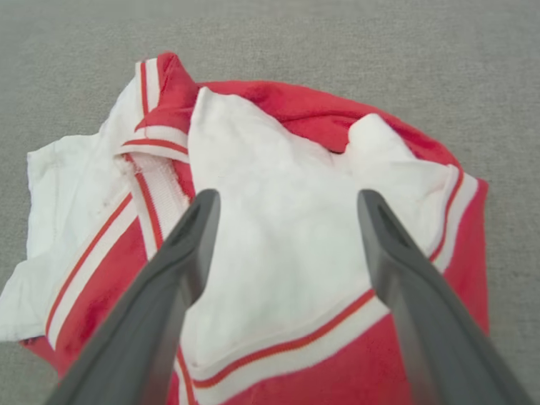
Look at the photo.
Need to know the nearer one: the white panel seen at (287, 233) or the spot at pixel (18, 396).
white panel seen at (287, 233)
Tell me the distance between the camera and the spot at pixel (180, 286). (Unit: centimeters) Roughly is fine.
8
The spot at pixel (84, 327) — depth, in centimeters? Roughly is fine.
16
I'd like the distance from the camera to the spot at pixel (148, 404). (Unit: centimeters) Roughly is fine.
6
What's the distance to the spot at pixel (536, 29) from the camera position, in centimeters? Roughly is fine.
22
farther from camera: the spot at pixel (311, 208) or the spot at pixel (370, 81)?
spot at pixel (370, 81)
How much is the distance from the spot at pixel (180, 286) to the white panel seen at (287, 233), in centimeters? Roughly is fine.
7
